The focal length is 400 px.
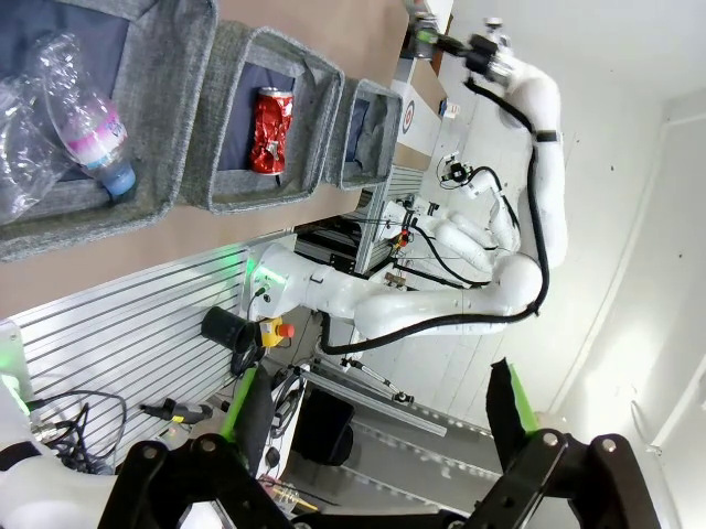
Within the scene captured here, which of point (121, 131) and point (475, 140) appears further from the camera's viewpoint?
point (475, 140)

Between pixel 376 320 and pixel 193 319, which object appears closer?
pixel 193 319

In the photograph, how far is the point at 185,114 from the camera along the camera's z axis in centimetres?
32.2

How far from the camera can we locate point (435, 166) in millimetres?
3331

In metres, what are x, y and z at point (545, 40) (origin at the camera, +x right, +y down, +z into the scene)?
(1.640, -1.999, 2.786)

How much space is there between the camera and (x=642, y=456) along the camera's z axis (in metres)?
1.827

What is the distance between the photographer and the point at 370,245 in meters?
2.096

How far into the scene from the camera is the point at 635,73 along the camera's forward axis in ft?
8.112

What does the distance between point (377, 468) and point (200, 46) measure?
3127mm

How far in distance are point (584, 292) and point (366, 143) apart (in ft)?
10.449

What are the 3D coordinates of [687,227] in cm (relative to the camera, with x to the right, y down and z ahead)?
(233.3, -30.6, 210.8)

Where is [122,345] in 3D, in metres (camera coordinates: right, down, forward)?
(-0.419, 0.134, 0.629)

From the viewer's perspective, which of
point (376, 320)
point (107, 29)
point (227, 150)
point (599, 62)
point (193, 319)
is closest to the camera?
point (107, 29)

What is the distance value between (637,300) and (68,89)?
3532 mm

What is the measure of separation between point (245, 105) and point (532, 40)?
344.4 cm

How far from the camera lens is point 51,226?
26.3 centimetres

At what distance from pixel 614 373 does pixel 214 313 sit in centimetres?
312.0

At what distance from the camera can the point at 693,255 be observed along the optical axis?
1.978m

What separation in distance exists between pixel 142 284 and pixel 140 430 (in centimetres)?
34.7

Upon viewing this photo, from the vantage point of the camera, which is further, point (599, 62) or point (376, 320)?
point (599, 62)

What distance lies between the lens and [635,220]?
2962 millimetres

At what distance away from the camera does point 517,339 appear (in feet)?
11.949

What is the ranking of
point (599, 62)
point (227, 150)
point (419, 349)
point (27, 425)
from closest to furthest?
point (27, 425), point (227, 150), point (599, 62), point (419, 349)
